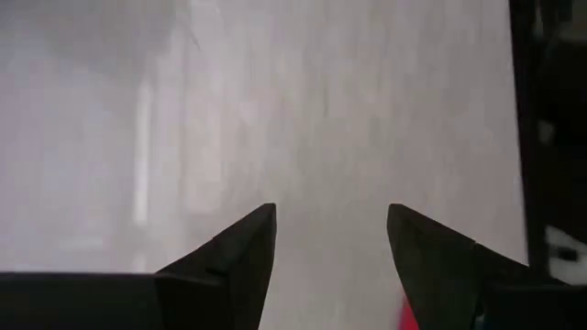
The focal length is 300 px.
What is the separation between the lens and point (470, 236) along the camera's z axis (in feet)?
0.88

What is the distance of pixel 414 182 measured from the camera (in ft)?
0.87

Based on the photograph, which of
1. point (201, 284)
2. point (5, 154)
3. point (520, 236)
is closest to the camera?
point (201, 284)

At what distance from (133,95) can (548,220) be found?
15.36 inches

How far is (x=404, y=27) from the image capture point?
11.38 inches

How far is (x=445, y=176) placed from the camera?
27.2 cm

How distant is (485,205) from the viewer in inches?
10.81

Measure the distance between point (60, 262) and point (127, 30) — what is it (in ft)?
0.61

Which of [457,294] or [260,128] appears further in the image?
[260,128]

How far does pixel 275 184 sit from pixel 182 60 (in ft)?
0.42

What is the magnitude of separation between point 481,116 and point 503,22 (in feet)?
0.37

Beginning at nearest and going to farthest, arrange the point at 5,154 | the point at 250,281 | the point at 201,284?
the point at 201,284 → the point at 250,281 → the point at 5,154

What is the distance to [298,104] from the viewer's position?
0.26m

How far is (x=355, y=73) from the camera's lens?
273 millimetres

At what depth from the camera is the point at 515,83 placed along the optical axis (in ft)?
0.98

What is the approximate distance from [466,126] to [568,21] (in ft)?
0.47

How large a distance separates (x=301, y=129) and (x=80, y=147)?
0.569 feet

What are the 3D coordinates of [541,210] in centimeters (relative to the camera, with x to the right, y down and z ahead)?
(23.5, 4.0, 28.2)

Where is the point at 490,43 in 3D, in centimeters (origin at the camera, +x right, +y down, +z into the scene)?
(20.1, -12.9, 30.3)

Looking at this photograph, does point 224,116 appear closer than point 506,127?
Yes

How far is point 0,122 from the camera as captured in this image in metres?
0.22

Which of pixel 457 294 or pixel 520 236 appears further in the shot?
pixel 520 236

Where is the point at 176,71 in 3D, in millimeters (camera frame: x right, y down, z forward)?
(-99, -81, 246)
